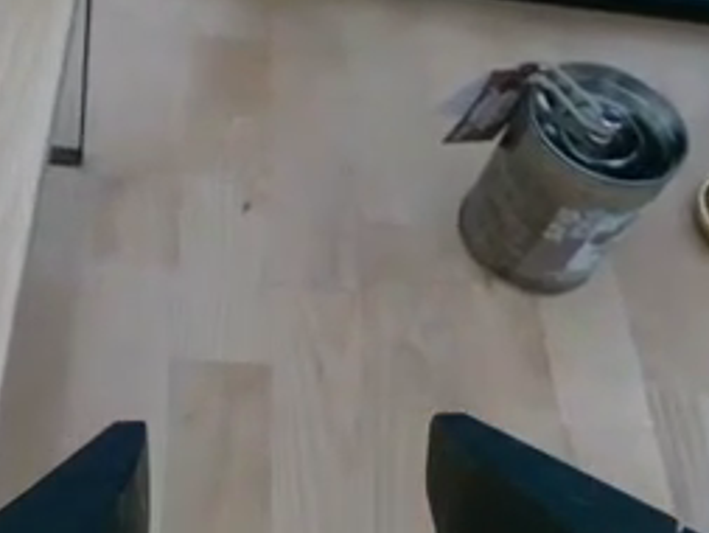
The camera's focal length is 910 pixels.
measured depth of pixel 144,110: 0.493 m
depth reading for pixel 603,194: 0.430 m
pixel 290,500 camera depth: 0.395 m
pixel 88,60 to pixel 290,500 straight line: 0.275 m
